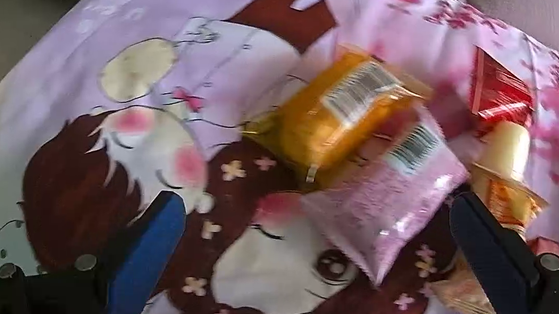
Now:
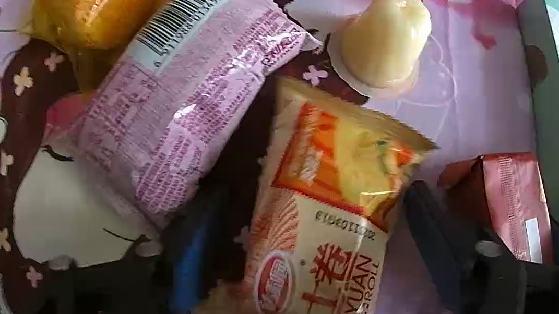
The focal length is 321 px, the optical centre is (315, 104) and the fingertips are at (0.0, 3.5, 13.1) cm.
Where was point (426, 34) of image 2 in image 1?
[520, 176]
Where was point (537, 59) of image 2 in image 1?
out of view
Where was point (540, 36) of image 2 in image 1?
out of view
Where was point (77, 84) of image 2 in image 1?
[297, 186]
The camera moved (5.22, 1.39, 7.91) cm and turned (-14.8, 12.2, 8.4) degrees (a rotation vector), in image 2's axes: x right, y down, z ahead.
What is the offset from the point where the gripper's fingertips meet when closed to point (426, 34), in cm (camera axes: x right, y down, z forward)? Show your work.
In image 1: (520, 176)
Lens distortion: too large to triangulate
Depth by eye ~ 12.6 cm
Right of the camera ~ 4.6 cm
Down from the camera ~ -2.9 cm
From the fingertips = (right, down, depth) - fingertips = (4.6, -2.9, 12.6) - (0.0, 3.5, 13.1) = (4.6, -6.4, -0.5) cm
Would the fingertips close on that exact spot? no
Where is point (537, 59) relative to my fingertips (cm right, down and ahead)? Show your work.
In image 1: out of view, so can't triangulate
Depth by eye ~ 16.3 cm
Right of the camera ~ 13.7 cm
Down from the camera ~ -2.8 cm
From the fingertips = (right, down, depth) - fingertips = (13.7, -2.8, 16.3) - (0.0, 3.5, 13.1) = (13.7, -6.3, 3.2) cm
Would the fingertips close on that exact spot? no
